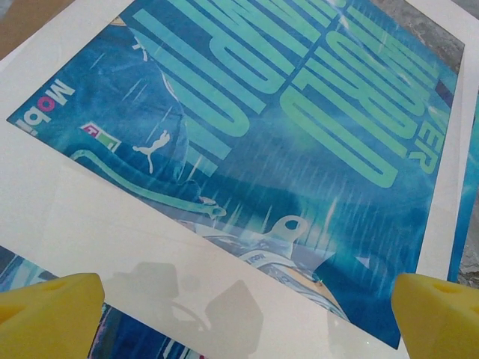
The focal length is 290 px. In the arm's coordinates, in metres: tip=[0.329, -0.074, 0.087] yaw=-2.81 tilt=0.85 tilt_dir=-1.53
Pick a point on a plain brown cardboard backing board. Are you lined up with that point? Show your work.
Plain brown cardboard backing board: at (27, 15)
Where the gripper would land if lowered straight down: (206, 289)
Error right in the image ≈ -0.115 m
Error up in the image ≈ 0.152 m
Image right, in the arm's axes = (cos(yaw), sin(yaw)) = (cos(-2.81), sin(-2.81)) = (-0.946, -0.326)
Image up, in the arm's axes = (-sin(yaw), cos(yaw)) = (0.326, -0.946)
Move = error right × image right + error up × image up = -0.115 × (-0.946, -0.326) + 0.152 × (0.326, -0.946) = (0.158, -0.106) m
Target = tip + move = (0.329, -0.074) + (0.158, -0.106) = (0.487, -0.180) m
Length of the move = √(0.158² + (-0.106)²) = 0.190 m
Lined up (within 0.02 m)? 0.190 ≥ 0.02, so no
